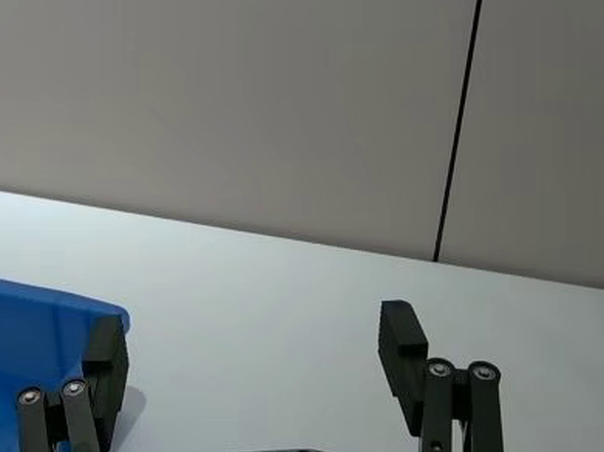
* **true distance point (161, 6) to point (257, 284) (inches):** 10.7
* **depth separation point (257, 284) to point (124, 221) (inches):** 3.2
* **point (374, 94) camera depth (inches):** 21.4
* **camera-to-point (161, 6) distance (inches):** 21.5
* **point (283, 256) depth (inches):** 23.1
